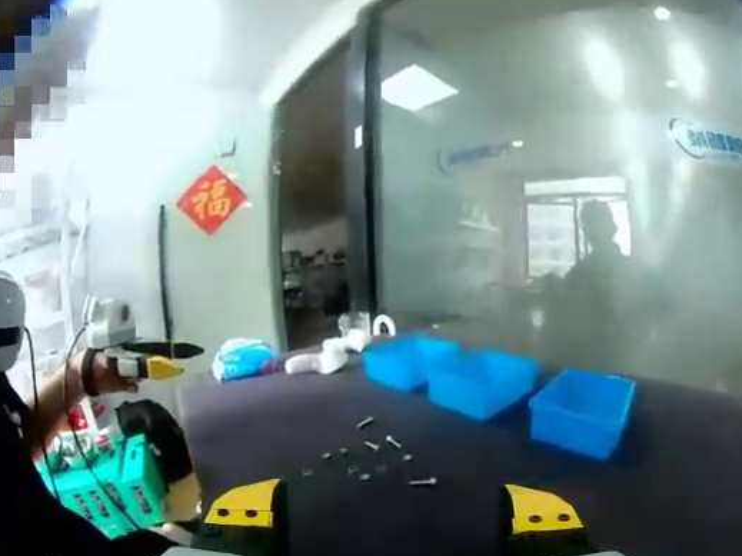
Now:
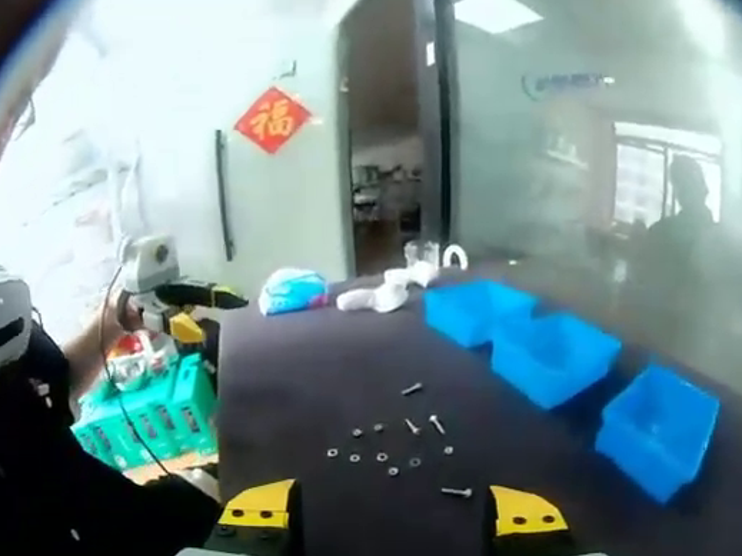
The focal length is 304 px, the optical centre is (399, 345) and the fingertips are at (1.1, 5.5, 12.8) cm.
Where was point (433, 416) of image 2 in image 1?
[389, 436]
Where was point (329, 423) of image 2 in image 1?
[296, 455]
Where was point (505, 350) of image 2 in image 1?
[440, 384]
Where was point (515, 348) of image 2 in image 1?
[448, 376]
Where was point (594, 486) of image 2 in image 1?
[540, 463]
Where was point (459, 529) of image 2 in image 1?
[437, 512]
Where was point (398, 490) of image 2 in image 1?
[372, 490]
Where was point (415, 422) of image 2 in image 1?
[374, 442]
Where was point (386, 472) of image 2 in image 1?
[359, 478]
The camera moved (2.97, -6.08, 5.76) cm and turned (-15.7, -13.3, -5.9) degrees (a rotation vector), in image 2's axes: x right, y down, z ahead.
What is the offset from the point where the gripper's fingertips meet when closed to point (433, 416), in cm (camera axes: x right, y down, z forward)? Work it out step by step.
In image 1: (389, 436)
Lens distortion: small
Corrected for the turn = (389, 436) rotated by (15.7, 13.3, 5.9) degrees = (455, 353)
Shift in y = 353 - 416 = -63 px
Pixels from centre = 353 - 345 = 8 px
Depth = (focal length * move down - pixels from centre * move ahead) / shift = (304 * (-6.08) - 8 * 5.76) / (-63) = (-1848.32 - 46.08) / (-63) = -1894.4 / (-63) = 30.1 cm
Right of the camera = (x - centre x) * depth / focal length = (433 - 399) * 30.1 / 304 = 3.4 cm
Down from the camera = (y - centre y) * depth / focal length = (416 - 345) * 30.1 / 304 = 7.0 cm
Offset = (right, down, depth) - fingertips = (3.4, 7.0, 30.1) - (1.1, 5.5, 12.8) = (2.3, 1.5, 17.3) cm
Between the fingers? no
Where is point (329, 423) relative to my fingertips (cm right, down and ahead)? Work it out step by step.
In image 1: (296, 455)
Lens distortion: too large to triangulate
Estimated depth: about 31.0 cm
Right of the camera: about -7.5 cm
Down from the camera: about 8.4 cm
Offset = (right, down, depth) - fingertips = (-7.5, 8.4, 31.0) - (1.1, 5.5, 12.8) = (-8.6, 2.9, 18.2) cm
Between the fingers? no
